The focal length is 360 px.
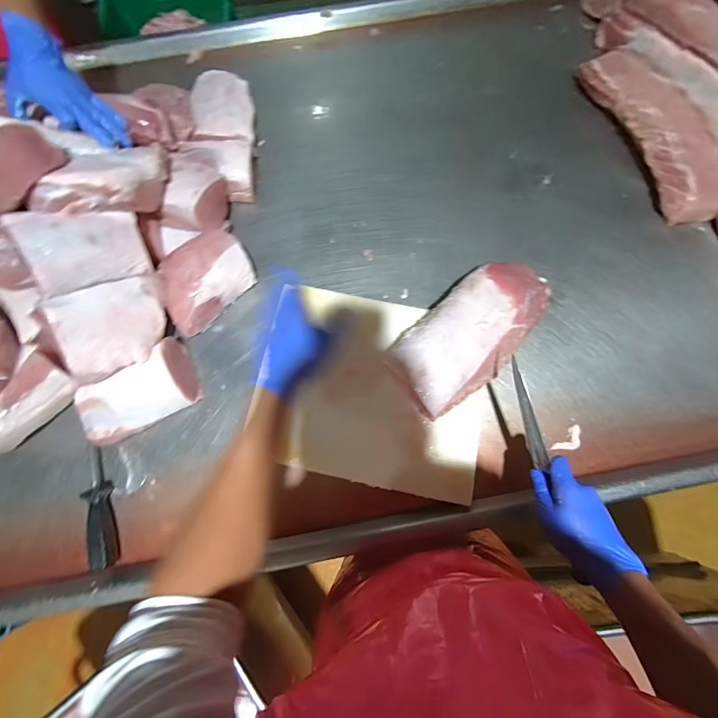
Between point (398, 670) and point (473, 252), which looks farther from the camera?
point (473, 252)

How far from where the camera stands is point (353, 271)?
2.235 feet

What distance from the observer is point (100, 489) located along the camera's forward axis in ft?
1.865

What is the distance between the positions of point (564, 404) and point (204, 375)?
0.628m

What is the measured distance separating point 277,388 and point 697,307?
754mm

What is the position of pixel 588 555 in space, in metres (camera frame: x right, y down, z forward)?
(0.266, 0.227, 0.413)

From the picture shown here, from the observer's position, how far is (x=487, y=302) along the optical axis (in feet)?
1.810

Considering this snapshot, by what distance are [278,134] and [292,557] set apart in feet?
2.645

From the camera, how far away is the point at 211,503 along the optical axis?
329 mm

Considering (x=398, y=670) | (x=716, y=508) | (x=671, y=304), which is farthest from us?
(x=716, y=508)

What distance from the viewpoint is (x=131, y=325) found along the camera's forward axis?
56.1 cm

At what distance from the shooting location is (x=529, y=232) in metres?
0.695

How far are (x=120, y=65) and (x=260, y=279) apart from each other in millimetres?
663

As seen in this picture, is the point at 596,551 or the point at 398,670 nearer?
the point at 398,670

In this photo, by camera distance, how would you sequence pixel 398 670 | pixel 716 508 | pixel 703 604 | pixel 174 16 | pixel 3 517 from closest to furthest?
pixel 398 670, pixel 3 517, pixel 703 604, pixel 174 16, pixel 716 508

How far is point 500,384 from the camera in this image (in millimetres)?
614

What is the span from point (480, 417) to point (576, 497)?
196 mm

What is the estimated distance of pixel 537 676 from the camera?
200 millimetres

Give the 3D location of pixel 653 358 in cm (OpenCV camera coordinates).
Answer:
(52.0, -0.1, 62.9)

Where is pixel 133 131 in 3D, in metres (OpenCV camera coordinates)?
(-0.394, -0.398, 0.625)

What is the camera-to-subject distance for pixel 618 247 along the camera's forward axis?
667 mm

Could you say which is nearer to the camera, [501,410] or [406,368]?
[406,368]

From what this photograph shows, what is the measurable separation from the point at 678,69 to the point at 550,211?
1.187ft
